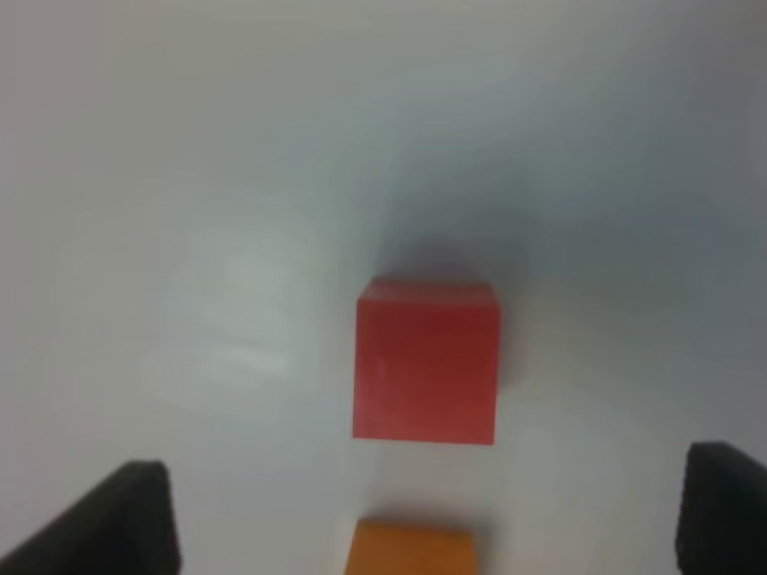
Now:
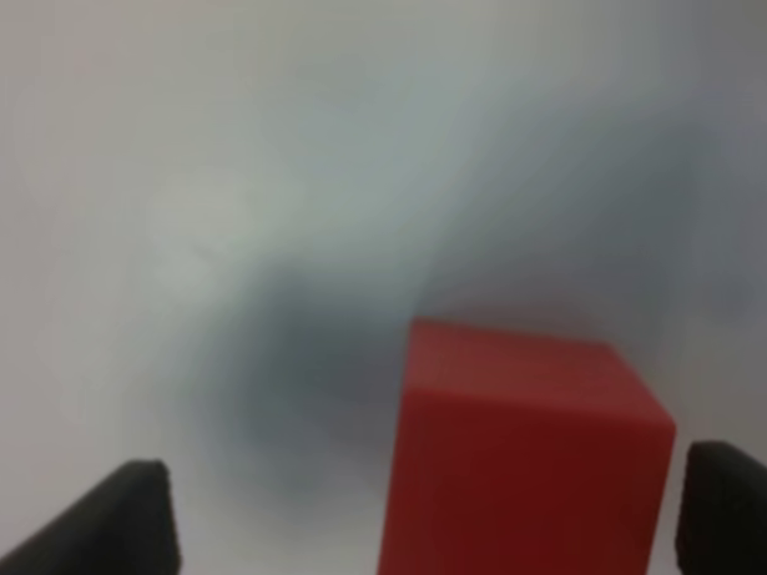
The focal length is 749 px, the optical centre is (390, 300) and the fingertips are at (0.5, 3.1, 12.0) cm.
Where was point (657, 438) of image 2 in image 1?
[495, 316]
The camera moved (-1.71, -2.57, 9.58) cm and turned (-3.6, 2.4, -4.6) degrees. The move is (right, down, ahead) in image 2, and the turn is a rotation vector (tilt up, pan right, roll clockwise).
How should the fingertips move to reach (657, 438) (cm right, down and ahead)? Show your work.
Match in image 1: (495, 316)
Lens distortion: small
Corrected for the turn = (495, 316) rotated by (3.6, -2.4, 4.6) degrees = (464, 276)
Parallax in x = 464 - 657 = -193 px
Pixels from centre = 464 - 390 = 74 px
Depth = (focal length · move right - pixels from centre · move ahead) / parallax = (749 · (-1.71) - 74 · 9.58) / (-193) = (-1280.79 - 708.92) / (-193) = -1989.71 / (-193) = 10.3 cm
Right of the camera = (x - centre x) · depth / focal length = (657 - 390) · 10.3 / 749 = 3.7 cm
Down from the camera = (y - centre y) · depth / focal length = (438 - 300) · 10.3 / 749 = 1.9 cm
Offset = (right, down, depth) - fingertips = (3.7, 1.9, 10.3) - (0.5, 3.1, 12.0) = (3.2, -1.2, -1.7) cm
Would closing now pinch that exact spot? maybe
